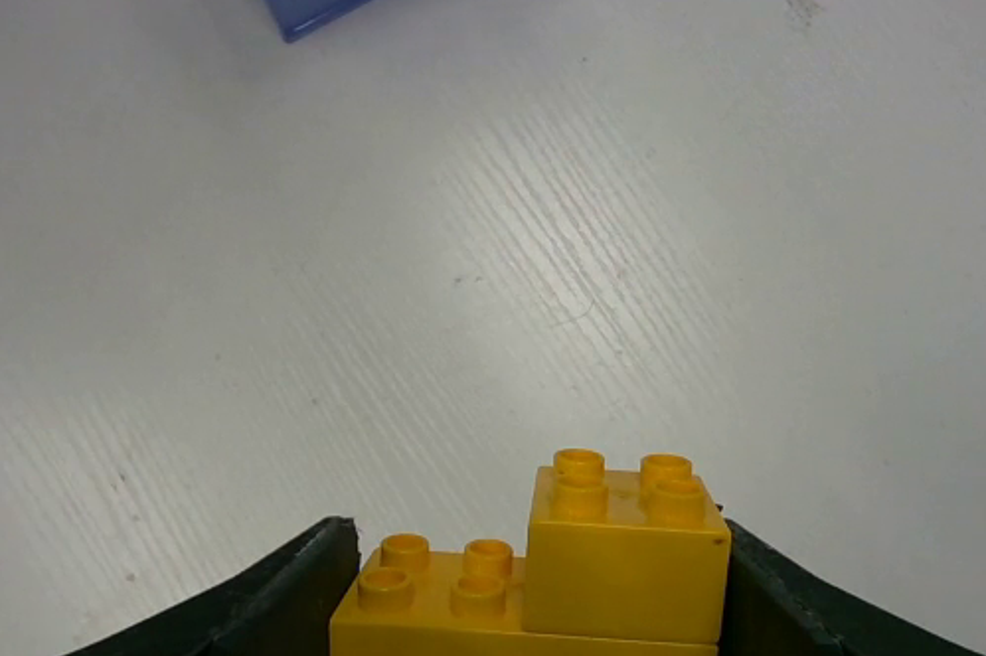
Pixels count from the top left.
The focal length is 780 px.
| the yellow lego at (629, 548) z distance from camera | 12.2cm |
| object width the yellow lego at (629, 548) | 3.1cm |
